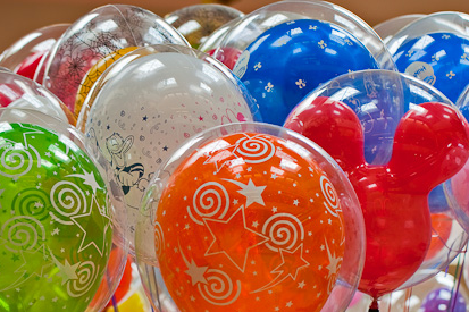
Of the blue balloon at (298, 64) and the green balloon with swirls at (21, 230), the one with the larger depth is the blue balloon.
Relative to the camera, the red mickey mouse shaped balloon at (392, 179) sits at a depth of 1.67 meters.
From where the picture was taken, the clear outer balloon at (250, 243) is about 1.44 meters away.
